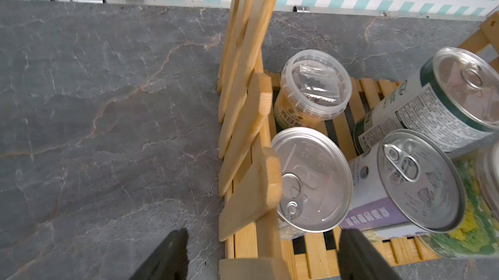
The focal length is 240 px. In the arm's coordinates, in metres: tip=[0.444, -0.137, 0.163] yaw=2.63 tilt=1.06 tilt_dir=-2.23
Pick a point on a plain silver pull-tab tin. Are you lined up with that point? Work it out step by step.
Plain silver pull-tab tin: pixel (314, 178)
Going straight down, the gripper lands at: (220, 262)
Gap right in the picture ≈ 0.059 m
Gap up in the picture ≈ 0.049 m
Picture right, in the arm's axes = (cos(yaw), sin(yaw)) = (cos(2.63), sin(2.63)) = (-0.872, 0.490)
Picture up, in the arm's axes = (-sin(yaw), cos(yaw)) = (-0.490, -0.872)
Move = gap right × picture right + gap up × picture up = 0.059 × (-0.872, 0.490) + 0.049 × (-0.490, -0.872) = (-0.075, -0.014) m
Goal = tip + move = (0.444, -0.137) + (-0.075, -0.014) = (0.369, -0.151) m
Length of the move = √((-0.075)² + (-0.014)²) = 0.076 m
Lined up (within 0.02 m)? 0.076 ≥ 0.02, so no
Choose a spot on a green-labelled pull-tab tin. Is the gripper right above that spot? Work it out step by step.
Green-labelled pull-tab tin: pixel (474, 88)
Going straight down, the gripper lands at: (220, 262)
Gap right in the picture ≈ 0.185 m
Gap up in the picture ≈ 0.110 m
Picture right, in the arm's axes = (cos(yaw), sin(yaw)) = (cos(2.63), sin(2.63)) = (-0.872, 0.490)
Picture up, in the arm's axes = (-sin(yaw), cos(yaw)) = (-0.490, -0.872)
Move = gap right × picture right + gap up × picture up = 0.185 × (-0.872, 0.490) + 0.110 × (-0.490, -0.872) = (-0.215, -0.005) m
Goal = tip + move = (0.444, -0.137) + (-0.215, -0.005) = (0.229, -0.142) m
Length of the move = √((-0.215)² + (-0.005)²) = 0.215 m
Lined up (within 0.02 m)? 0.215 ≥ 0.02, so no
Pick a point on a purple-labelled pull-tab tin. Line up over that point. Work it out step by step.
Purple-labelled pull-tab tin: pixel (424, 178)
Going straight down, the gripper lands at: (220, 262)
Gap right in the picture ≈ 0.144 m
Gap up in the picture ≈ 0.050 m
Picture right, in the arm's axes = (cos(yaw), sin(yaw)) = (cos(2.63), sin(2.63)) = (-0.872, 0.490)
Picture up, in the arm's axes = (-sin(yaw), cos(yaw)) = (-0.490, -0.872)
Move = gap right × picture right + gap up × picture up = 0.144 × (-0.872, 0.490) + 0.050 × (-0.490, -0.872) = (-0.150, 0.027) m
Goal = tip + move = (0.444, -0.137) + (-0.150, 0.027) = (0.294, -0.110) m
Length of the move = √((-0.150)² + 0.027²) = 0.152 m
Lined up to begin with (within 0.02 m)? 0.152 ≥ 0.02, so no
